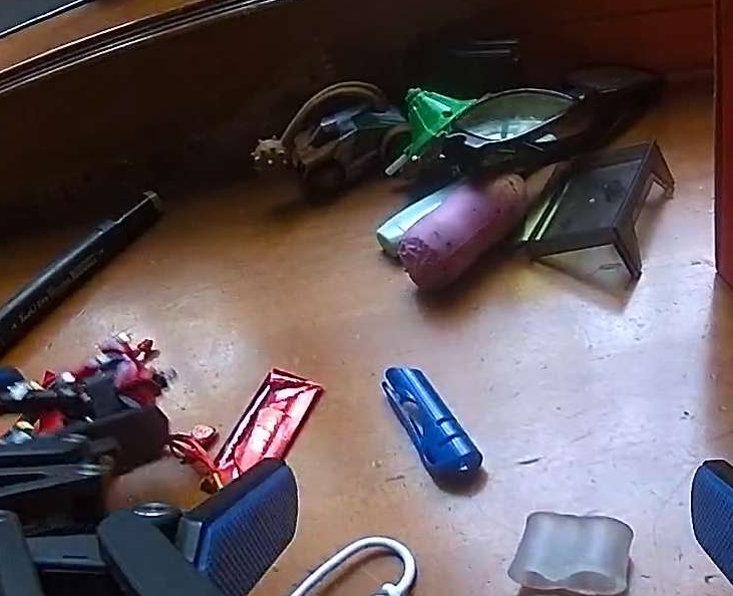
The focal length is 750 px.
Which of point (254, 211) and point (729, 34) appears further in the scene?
point (254, 211)

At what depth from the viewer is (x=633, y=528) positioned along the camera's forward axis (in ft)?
0.66

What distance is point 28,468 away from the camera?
0.18 meters

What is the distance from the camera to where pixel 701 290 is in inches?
10.12

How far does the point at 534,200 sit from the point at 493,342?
0.236 feet

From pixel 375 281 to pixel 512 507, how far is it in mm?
125

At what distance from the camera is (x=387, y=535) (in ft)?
0.74

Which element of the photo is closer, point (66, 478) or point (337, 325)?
point (66, 478)

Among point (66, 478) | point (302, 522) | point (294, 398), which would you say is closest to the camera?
point (66, 478)

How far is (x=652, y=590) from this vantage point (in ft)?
0.61

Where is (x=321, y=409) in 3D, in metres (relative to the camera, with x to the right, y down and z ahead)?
(-0.017, 0.041, 0.271)

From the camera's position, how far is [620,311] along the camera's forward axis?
0.26 m

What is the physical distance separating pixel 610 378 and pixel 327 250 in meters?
0.15

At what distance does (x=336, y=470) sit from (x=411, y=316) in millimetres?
73

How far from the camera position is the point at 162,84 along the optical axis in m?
0.39

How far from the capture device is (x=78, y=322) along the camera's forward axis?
358 millimetres

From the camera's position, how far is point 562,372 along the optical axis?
9.86 inches

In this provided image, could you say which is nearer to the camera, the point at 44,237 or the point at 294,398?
the point at 294,398

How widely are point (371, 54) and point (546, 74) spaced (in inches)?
3.60

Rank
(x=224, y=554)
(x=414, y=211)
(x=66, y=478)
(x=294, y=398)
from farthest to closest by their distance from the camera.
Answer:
(x=414, y=211) → (x=294, y=398) → (x=66, y=478) → (x=224, y=554)

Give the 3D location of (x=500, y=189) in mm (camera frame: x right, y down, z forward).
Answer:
(54, -44, 295)

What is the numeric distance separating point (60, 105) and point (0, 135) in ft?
0.17

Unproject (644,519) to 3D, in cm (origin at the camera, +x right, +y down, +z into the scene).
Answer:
(8.0, 6.6, 20.2)
